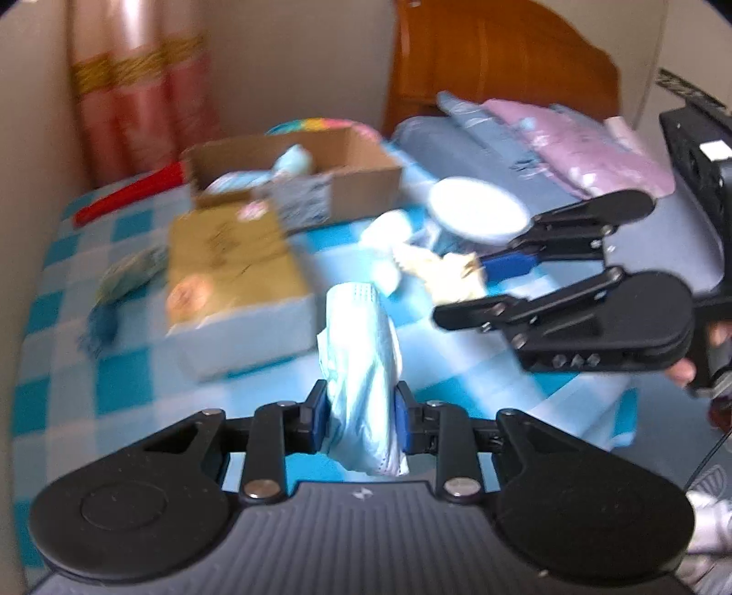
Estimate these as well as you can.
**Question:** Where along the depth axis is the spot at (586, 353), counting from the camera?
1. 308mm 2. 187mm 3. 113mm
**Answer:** 3

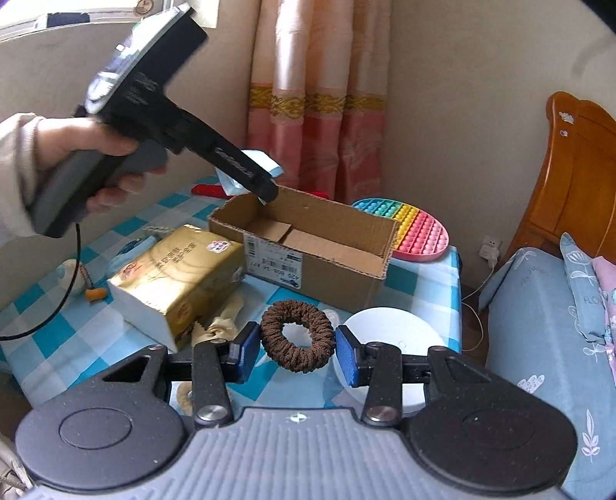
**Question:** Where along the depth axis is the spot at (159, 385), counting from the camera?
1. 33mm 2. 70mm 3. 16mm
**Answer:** 2

